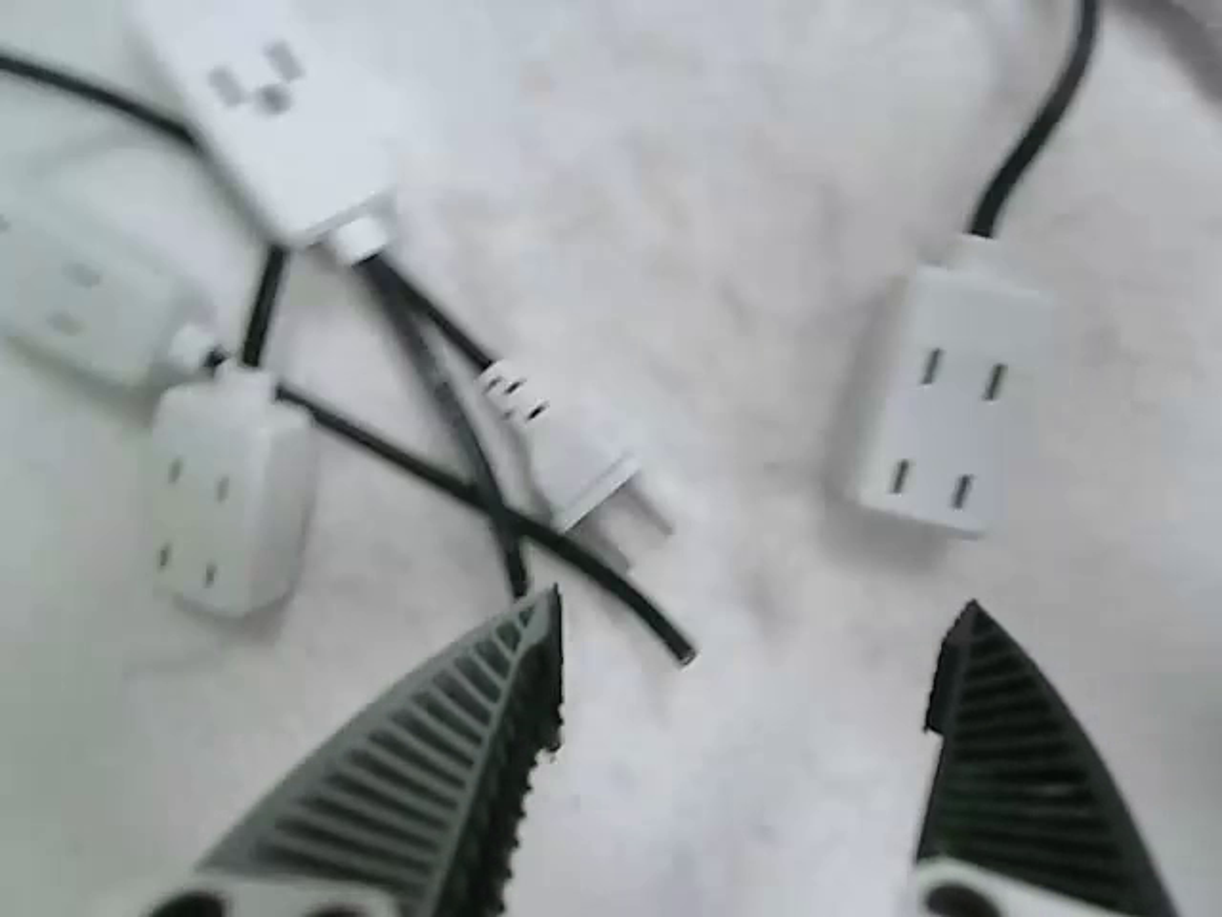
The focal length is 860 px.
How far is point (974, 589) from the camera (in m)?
0.185
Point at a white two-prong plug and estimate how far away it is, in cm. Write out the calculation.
Position in the image: (583, 472)
Endpoints: (530, 378), (633, 555)
Span in the image = sqrt((633 - 530)**2 + (555 - 378)**2) = 205 px
Actual span ~ 4.6 cm
Depth = focal length * actual span / span in the image = 860 * 4.6 / 205 = 19.3 cm
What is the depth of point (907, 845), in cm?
19.8
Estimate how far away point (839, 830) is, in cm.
20.0
